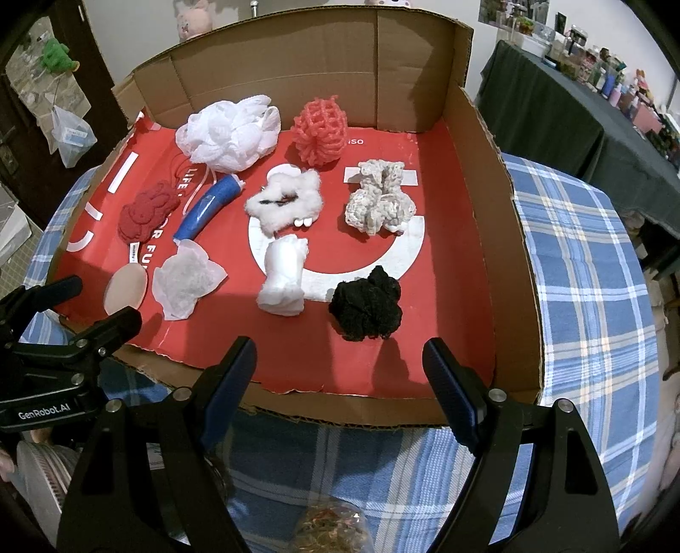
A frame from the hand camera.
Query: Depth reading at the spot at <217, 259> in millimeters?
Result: ~188mm.
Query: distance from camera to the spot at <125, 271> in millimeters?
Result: ~182mm.
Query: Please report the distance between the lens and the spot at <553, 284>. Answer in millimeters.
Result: ~161mm.
